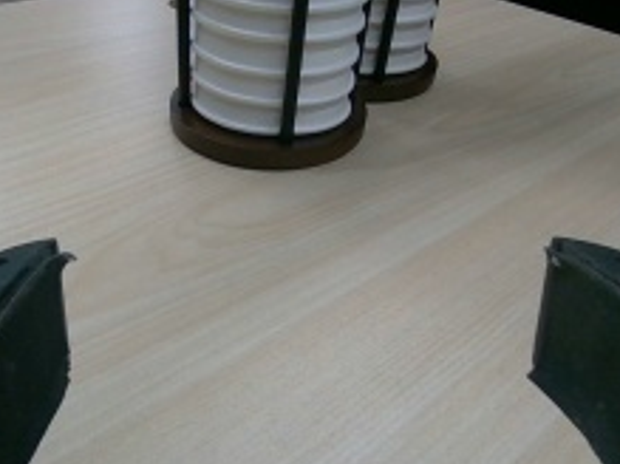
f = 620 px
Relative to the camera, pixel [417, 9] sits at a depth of 14.2 inches.
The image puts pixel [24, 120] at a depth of 12.5 inches.
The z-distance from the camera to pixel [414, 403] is 7.8 inches.
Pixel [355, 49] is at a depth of 11.8 inches.
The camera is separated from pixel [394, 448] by 7.2 inches.
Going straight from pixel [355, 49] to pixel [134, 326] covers 6.8 inches.
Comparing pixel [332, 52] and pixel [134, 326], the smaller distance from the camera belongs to pixel [134, 326].
